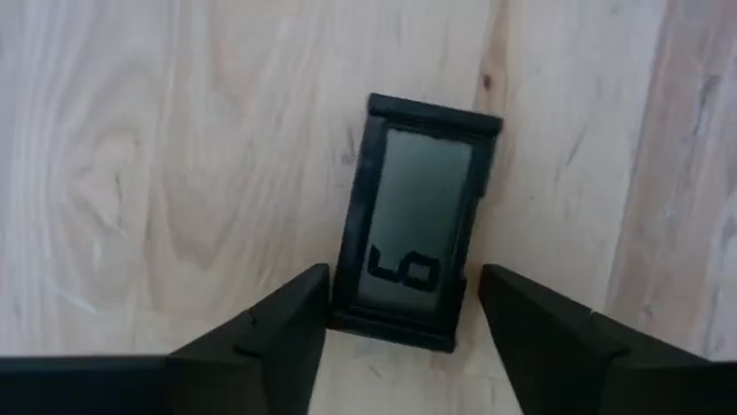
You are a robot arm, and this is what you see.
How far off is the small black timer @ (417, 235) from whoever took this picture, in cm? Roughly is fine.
about 9 centimetres
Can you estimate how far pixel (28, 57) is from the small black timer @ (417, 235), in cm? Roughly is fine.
about 12 centimetres
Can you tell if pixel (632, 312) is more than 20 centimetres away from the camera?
no
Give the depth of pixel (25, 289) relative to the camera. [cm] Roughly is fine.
about 11 centimetres
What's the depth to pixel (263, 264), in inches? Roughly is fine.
about 4 inches
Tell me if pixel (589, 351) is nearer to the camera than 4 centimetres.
no
